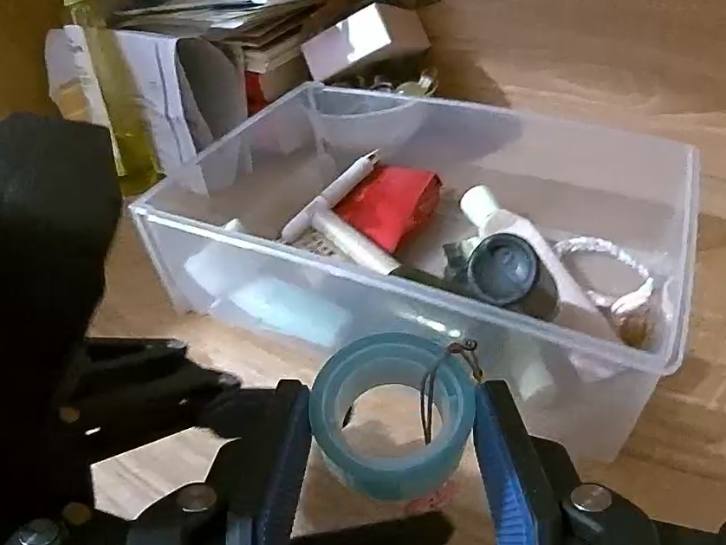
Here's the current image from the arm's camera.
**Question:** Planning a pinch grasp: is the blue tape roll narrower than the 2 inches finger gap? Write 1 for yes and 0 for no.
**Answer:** 1

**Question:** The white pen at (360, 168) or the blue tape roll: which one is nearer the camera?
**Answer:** The blue tape roll.

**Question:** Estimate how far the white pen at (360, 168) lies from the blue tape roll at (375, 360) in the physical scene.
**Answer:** Around 8.5 inches.

